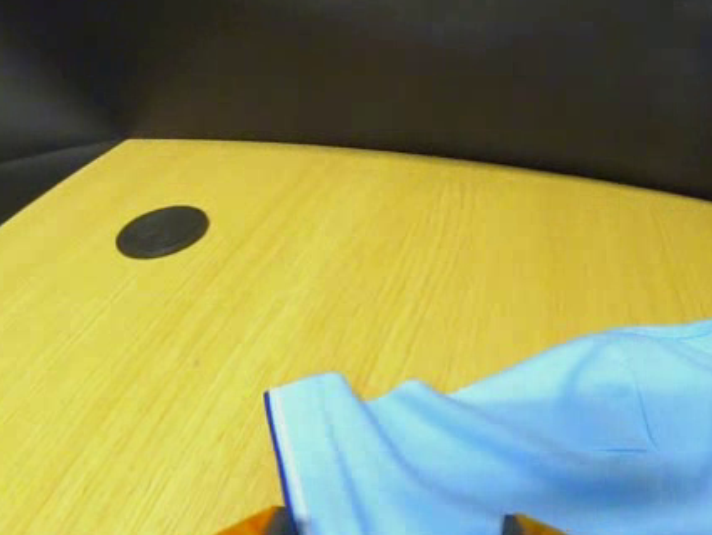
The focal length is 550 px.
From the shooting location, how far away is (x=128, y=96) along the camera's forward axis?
0.338m

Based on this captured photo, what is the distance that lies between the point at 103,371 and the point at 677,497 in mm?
206

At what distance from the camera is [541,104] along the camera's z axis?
0.278 m

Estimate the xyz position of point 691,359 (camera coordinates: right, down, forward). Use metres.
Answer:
(0.128, 0.038, 0.174)

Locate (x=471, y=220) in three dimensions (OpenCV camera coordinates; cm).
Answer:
(5.7, -2.7, 26.2)

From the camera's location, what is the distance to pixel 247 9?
27.9 cm

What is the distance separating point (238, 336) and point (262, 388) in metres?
0.031

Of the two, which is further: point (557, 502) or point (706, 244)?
point (706, 244)

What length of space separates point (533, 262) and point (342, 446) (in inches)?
5.21

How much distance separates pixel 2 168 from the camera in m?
0.369

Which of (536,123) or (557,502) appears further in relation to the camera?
(536,123)

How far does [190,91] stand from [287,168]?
9.6cm

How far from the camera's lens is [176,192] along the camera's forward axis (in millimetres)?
298

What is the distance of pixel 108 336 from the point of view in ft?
0.657

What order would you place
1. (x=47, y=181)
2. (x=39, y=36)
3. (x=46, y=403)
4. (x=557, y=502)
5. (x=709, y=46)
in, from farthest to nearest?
(x=47, y=181) > (x=39, y=36) > (x=709, y=46) > (x=46, y=403) > (x=557, y=502)

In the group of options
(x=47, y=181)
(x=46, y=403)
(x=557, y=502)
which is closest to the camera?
(x=557, y=502)

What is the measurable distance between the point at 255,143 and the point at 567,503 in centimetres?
30.3

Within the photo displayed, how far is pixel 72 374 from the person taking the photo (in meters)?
0.182

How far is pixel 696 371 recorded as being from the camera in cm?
16.8

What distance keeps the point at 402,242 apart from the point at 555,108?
0.426ft

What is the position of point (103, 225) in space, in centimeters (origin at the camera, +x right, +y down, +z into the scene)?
(-14.0, -2.8, 27.3)

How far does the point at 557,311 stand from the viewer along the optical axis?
0.673ft
